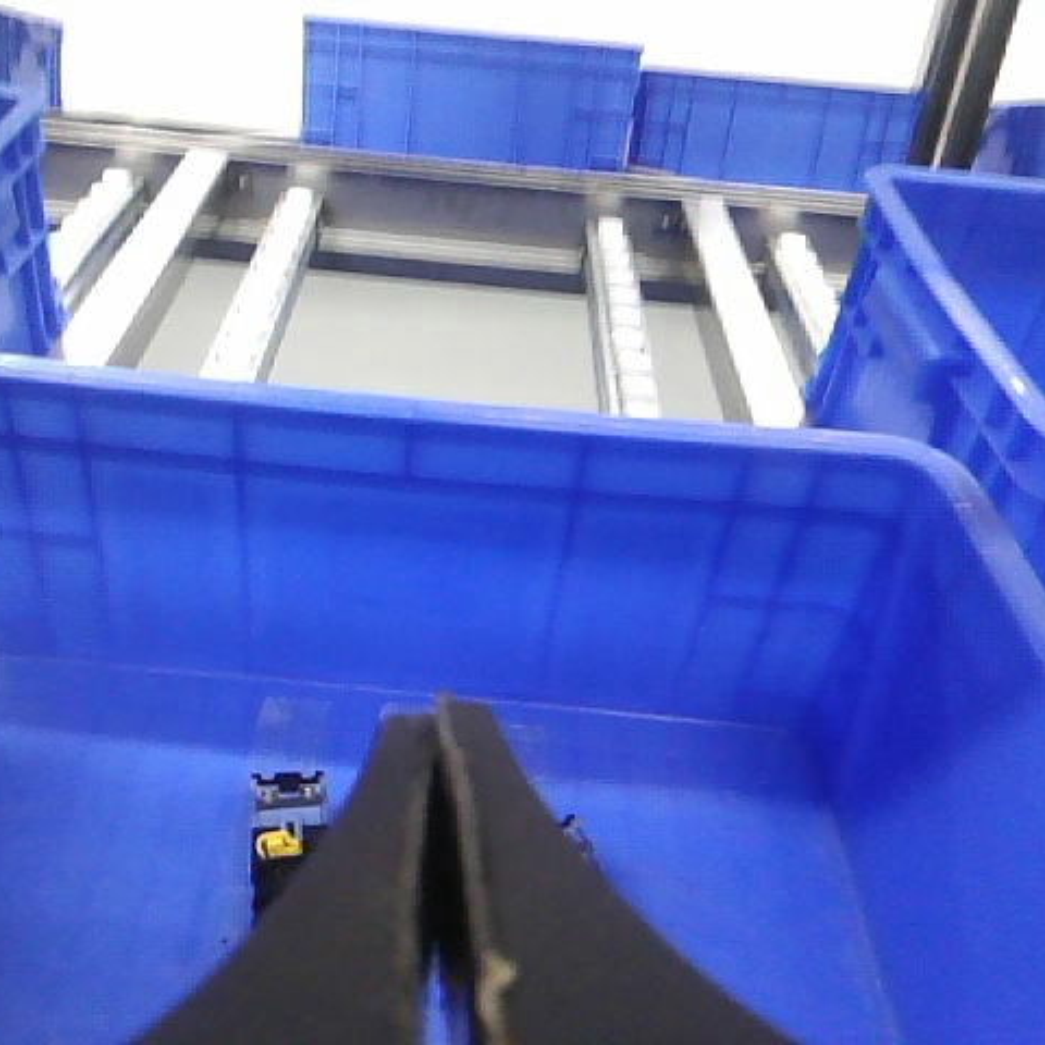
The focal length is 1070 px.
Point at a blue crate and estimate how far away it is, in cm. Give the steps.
Position in the image: (414, 92)
Endpoints: (304, 81), (630, 111)
Size in pixels = sqrt((630 - 304)**2 + (111 - 81)**2) = 327 px
Physical size ~ 42.7 cm
Depth = focal length * physical size / size in pixels = 1070 * 42.7 / 327 = 139.7 cm
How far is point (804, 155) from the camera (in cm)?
173.9
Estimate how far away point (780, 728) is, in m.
0.512
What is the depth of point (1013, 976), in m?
0.333
